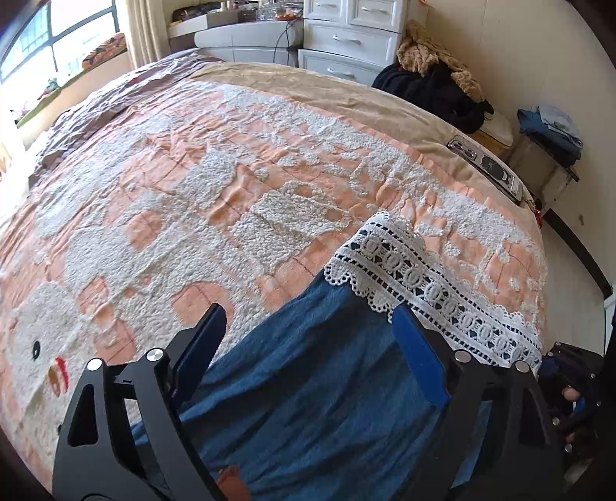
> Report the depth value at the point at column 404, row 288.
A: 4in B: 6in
B
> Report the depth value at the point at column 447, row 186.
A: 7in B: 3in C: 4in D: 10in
D
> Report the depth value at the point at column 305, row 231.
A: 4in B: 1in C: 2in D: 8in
D
